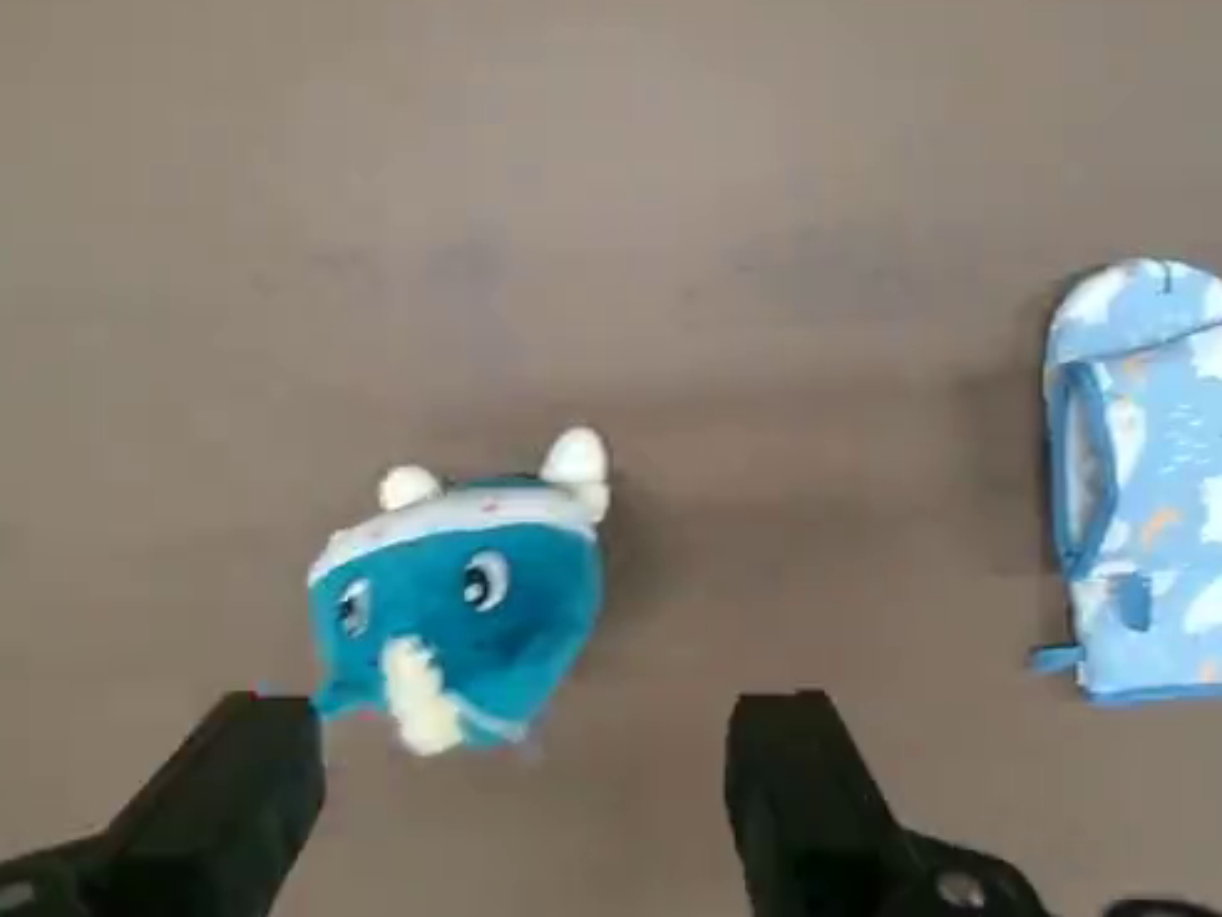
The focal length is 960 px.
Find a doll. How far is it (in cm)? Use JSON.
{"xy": [458, 590], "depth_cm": 41.5}
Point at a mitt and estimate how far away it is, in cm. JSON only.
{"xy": [1208, 490], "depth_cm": 52.7}
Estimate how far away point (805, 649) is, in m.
0.593
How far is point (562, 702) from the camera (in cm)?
60.4
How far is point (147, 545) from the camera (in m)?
0.597
